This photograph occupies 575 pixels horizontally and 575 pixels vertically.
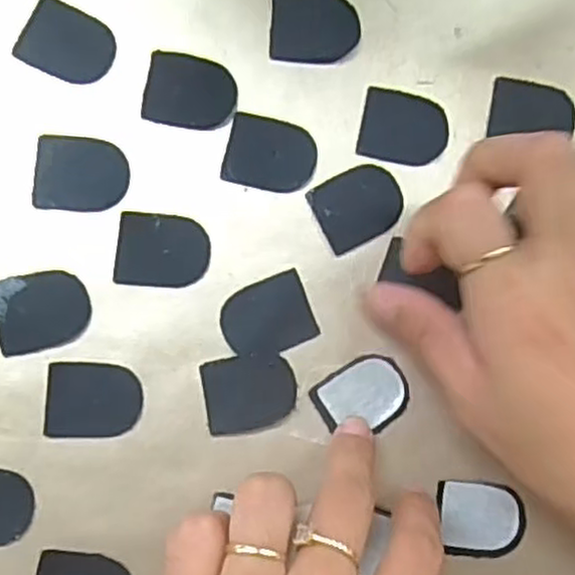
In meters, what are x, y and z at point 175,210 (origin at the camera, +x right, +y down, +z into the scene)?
(-0.042, -0.029, 0.275)

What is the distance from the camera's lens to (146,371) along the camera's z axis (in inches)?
10.65

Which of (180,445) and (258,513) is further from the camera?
(180,445)

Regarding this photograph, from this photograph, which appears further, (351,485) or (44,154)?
(44,154)

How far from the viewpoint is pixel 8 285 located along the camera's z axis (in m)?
0.268

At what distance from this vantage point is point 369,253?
278mm

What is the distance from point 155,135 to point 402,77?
0.324 ft

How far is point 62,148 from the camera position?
0.275 m

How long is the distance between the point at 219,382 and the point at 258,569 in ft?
0.268

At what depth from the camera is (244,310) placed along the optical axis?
27.5 centimetres

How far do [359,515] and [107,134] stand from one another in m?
0.166

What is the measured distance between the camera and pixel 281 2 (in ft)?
0.935

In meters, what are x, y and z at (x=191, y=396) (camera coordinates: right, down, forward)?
(-0.036, 0.040, 0.269)

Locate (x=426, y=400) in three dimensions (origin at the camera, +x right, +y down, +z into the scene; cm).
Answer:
(5.3, 4.3, 27.8)

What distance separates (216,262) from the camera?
27.6 cm

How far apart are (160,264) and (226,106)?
0.066 m

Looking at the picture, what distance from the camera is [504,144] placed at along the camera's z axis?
22.7cm

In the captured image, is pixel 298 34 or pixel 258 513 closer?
pixel 258 513

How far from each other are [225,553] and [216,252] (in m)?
0.112

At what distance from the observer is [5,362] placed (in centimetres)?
26.6

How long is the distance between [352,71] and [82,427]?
0.169 m
